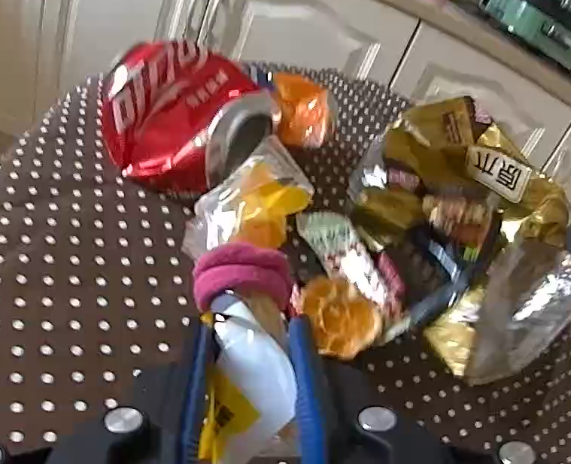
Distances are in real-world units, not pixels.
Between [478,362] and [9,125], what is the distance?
4.327 ft

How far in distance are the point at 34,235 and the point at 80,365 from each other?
72 millimetres

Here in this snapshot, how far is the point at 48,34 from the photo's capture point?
94.2 centimetres

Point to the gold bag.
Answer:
[475, 193]

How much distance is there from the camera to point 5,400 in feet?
0.446

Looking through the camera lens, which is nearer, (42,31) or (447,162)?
(447,162)

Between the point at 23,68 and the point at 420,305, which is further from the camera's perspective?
the point at 23,68

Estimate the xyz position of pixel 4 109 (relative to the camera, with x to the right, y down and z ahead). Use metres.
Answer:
(-0.782, -0.341, 1.094)

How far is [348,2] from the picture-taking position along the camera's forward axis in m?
0.812

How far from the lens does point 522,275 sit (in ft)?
0.614

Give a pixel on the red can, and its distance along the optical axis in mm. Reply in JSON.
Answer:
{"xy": [166, 122], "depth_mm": 251}

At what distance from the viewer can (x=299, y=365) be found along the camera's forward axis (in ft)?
0.329

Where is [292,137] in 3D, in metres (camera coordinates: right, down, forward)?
(0.005, -0.062, 0.301)

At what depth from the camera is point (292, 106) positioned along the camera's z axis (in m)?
0.329

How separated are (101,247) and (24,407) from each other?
0.292 ft

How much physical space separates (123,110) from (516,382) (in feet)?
0.898

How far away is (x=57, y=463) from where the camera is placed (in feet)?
0.209

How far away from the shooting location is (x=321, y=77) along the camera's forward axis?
18.39 inches

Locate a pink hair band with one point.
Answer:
(242, 277)

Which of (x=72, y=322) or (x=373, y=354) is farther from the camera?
(x=373, y=354)
